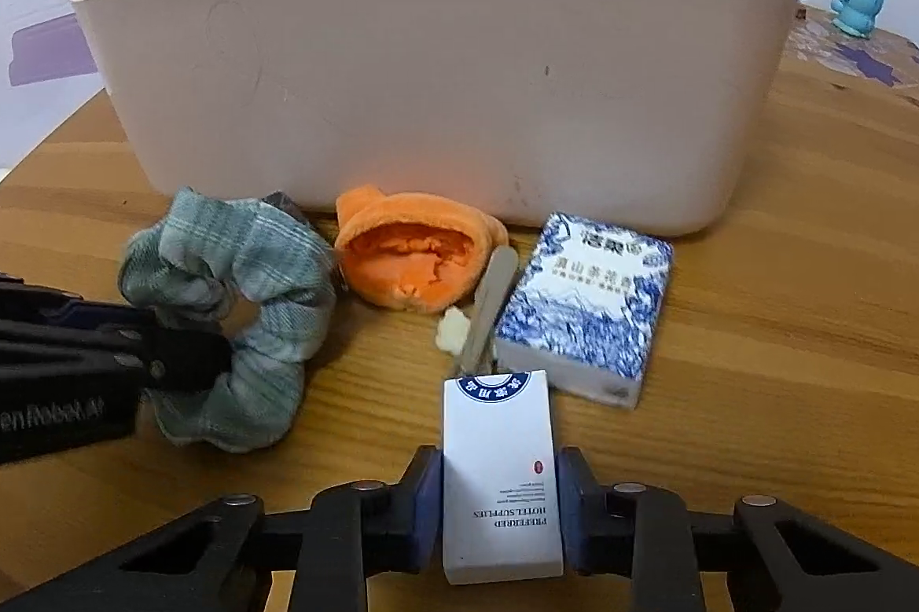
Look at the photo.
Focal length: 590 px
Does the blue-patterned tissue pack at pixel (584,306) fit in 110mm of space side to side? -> yes
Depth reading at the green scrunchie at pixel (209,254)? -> The green scrunchie at pixel (209,254) sits about 155mm away.
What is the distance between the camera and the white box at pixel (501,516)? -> Estimated at 134mm.
